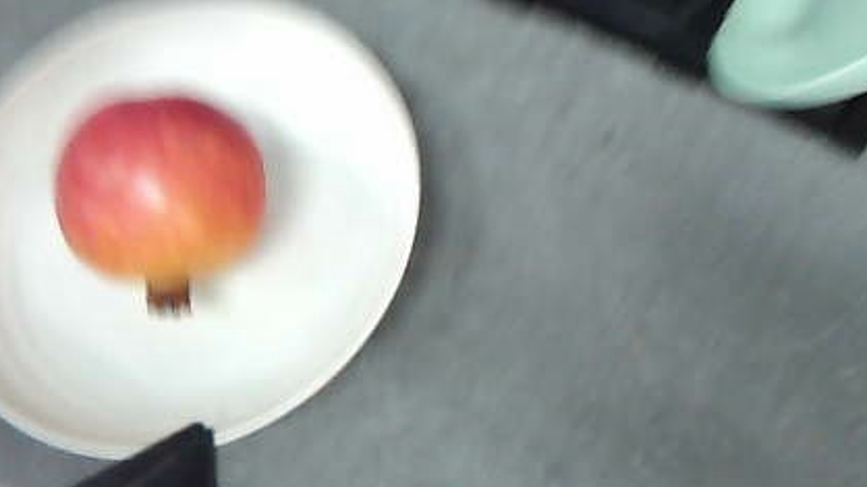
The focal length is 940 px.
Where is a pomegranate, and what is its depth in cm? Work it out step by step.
Location: (160, 177)
Edge pixels: (101, 270), (218, 112)
Span in pixels = √((218 - 101)² + (270 - 112)²) = 197 px
Physical span ≈ 7.4 cm
Depth = focal length × physical span / span in pixels = 940 × 7.4 / 197 = 35.3 cm
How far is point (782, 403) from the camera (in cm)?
38.5
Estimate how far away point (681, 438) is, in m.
0.380
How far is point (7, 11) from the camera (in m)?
0.457
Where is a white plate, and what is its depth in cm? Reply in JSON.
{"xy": [59, 345], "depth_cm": 38.8}
